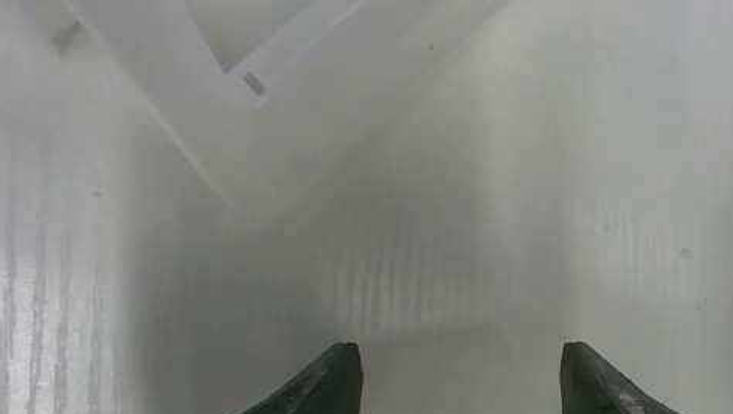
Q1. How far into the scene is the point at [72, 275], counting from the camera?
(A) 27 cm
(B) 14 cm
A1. (B) 14 cm

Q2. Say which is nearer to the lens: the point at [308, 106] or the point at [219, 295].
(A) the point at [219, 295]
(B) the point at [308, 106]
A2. (B) the point at [308, 106]

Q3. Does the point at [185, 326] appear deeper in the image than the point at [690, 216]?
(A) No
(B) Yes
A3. (A) No

